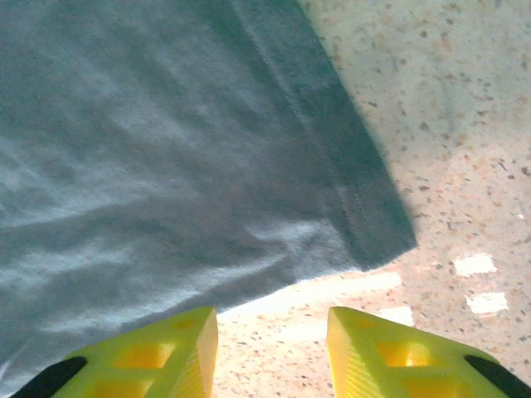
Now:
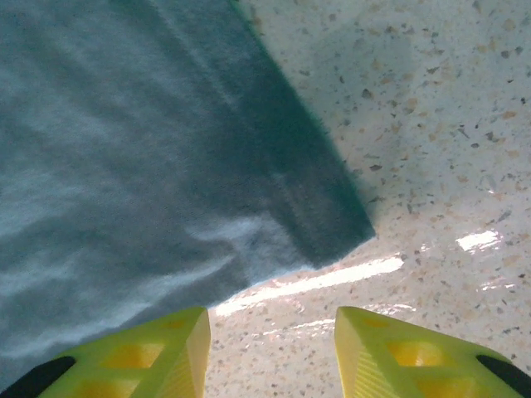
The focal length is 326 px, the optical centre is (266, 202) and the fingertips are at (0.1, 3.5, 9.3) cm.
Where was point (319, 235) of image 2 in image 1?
[369, 242]
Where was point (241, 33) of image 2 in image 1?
[323, 66]
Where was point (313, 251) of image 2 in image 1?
[362, 255]
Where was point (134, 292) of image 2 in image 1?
[187, 280]
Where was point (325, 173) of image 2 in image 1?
[380, 189]
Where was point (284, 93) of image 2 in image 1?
[353, 119]
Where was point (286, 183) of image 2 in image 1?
[346, 195]
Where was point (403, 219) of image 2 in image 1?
[442, 234]
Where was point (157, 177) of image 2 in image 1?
[226, 180]
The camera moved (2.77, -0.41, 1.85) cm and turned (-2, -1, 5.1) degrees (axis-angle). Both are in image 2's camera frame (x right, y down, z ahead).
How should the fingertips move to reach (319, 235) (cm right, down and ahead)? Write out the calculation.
Match in image 1: (369, 242)
Lens distortion: small
With the camera's turn undone = (369, 242) rotated by (2, 1, -5.1) degrees = (378, 221)
Disparity in x = 378 - 319 = 59 px
Pixels from centre = 378 - 266 = 112 px
Depth = (focal length × move right - pixels from centre × move ahead) / disparity = (326 × 2.77 - 112 × 1.85) / 59 = (903.02 - 207.2) / 59 = 695.82 / 59 = 11.8 cm
Right of the camera = (x - centre x) × depth / focal length = (319 - 266) × 11.8 / 326 = 1.9 cm
Down from the camera = (y - centre y) × depth / focal length = (235 - 202) × 11.8 / 326 = 1.2 cm
From the fingertips = (right, down, depth) - fingertips = (1.9, 1.2, 11.8) - (0.1, 3.5, 9.3) = (1.8, -2.3, 2.5) cm
Is that point where the fingertips would close? no
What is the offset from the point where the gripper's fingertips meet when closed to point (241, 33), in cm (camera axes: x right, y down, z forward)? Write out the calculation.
Match in image 1: (323, 66)
Lens distortion: small
With the camera's turn undone = (323, 66) rotated by (2, 1, -5.1) degrees = (317, 47)
Disparity in x = 317 - 241 = 76 px
Pixels from centre = 317 - 266 = 51 px
Depth = (focal length × move right - pixels from centre × move ahead) / disparity = (326 × 2.77 - 51 × 1.85) / 76 = (903.02 - 94.35) / 76 = 808.67 / 76 = 10.6 cm
Right of the camera = (x - centre x) × depth / focal length = (241 - 266) × 10.6 / 326 = -0.8 cm
Down from the camera = (y - centre y) × depth / focal length = (33 - 202) × 10.6 / 326 = -5.5 cm
From the fingertips = (right, down, depth) - fingertips = (-0.8, -5.5, 10.6) - (0.1, 3.5, 9.3) = (-0.9, -9.0, 1.3) cm
Is that point where the fingertips would close? no
